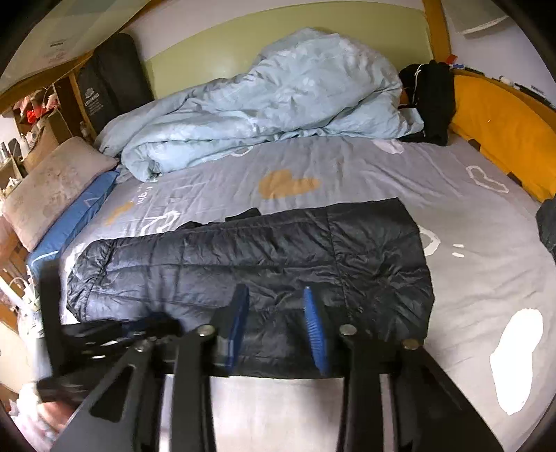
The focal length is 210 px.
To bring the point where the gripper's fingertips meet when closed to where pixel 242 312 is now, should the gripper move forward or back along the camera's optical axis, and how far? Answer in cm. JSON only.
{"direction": "back", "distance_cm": 3.6}

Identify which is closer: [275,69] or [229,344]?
[229,344]

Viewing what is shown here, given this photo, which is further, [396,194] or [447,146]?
[447,146]

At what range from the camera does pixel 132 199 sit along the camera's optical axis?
24.56 inches

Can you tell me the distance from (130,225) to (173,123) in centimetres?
37.1

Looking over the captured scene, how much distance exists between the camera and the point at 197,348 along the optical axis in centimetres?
6.5

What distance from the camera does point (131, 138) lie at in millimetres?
681

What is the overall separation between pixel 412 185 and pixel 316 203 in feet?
0.641

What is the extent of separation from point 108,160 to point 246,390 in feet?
3.646

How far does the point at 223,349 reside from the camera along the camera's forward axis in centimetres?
6.9

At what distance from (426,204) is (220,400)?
40.9cm

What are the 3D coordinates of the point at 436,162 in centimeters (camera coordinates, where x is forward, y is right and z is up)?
(37.7, 37.9, 17.0)

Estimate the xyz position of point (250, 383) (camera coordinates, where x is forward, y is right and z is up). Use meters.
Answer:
(0.183, -0.027, -0.154)

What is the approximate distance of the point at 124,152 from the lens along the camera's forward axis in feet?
2.228

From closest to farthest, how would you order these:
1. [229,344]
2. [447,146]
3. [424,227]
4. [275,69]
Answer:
[229,344], [424,227], [447,146], [275,69]

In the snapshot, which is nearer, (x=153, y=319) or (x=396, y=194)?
(x=153, y=319)

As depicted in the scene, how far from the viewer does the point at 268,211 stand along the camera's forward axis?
1.275ft

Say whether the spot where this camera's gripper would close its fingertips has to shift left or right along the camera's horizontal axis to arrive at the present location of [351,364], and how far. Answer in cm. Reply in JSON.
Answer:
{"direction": "right", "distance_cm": 2.4}

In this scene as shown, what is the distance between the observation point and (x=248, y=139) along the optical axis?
0.607 meters

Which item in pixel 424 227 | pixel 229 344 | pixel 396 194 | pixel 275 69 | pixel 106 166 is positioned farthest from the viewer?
pixel 106 166

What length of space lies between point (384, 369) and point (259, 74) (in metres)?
0.743

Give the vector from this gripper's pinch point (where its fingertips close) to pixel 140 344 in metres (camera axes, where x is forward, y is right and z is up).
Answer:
(-0.065, -0.055, -0.007)

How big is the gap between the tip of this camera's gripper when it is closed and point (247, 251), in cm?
10.0

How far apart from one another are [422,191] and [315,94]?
1.231 feet

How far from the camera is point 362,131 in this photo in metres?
0.519

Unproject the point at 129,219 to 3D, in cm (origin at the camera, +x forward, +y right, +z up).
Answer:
(52.9, -43.6, 4.6)

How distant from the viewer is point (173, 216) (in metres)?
0.479
